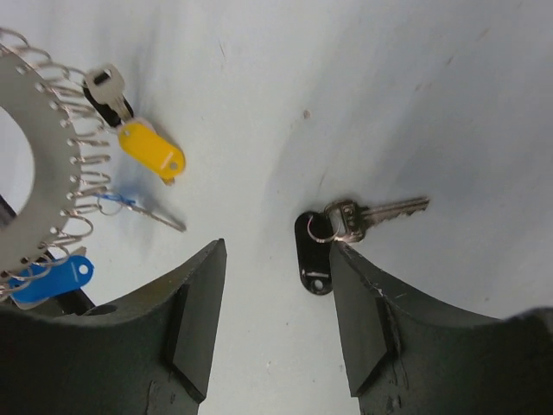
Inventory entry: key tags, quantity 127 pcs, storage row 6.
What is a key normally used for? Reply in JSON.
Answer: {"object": "key", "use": "opening and closing locks"}
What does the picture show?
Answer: A gripper's dark fingers are over a pale surface with tagged keys and a ring-shaped object with metal loops.
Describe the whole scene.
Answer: Keys with coloured plastic tags lie on a pale, slightly speckled surface. One with a black tag sits by the dark gripper fingers at the bottom, while yellow and blue tags are near a round grey object edged with wire loops on the left.
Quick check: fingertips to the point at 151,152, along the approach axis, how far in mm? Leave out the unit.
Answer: 92
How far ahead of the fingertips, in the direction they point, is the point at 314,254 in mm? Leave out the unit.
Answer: 18
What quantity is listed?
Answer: 127 pcs
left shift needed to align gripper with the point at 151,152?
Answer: Yes.
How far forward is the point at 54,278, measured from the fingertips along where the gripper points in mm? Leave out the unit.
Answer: 22
